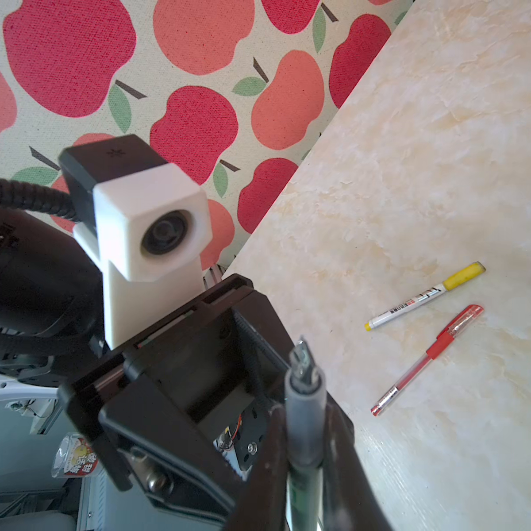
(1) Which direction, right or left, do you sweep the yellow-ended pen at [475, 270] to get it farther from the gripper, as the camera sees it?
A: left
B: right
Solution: B
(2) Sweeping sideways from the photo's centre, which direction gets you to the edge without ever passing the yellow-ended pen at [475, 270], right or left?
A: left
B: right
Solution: A
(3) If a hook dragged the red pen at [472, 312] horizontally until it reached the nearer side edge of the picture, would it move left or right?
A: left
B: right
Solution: B
